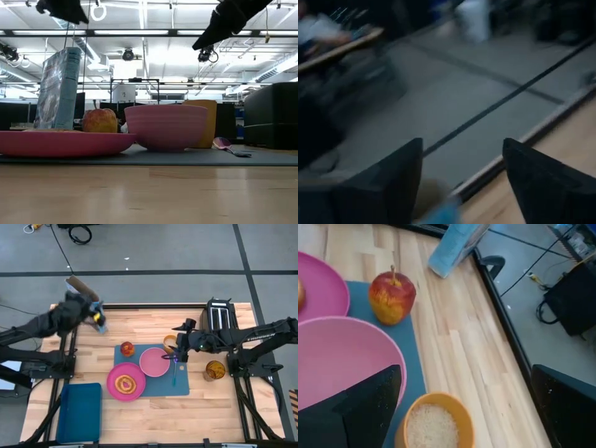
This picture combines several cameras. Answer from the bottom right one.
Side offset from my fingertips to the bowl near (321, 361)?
Left 18.1 centimeters

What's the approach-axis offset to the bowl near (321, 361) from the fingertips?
14.0 centimeters

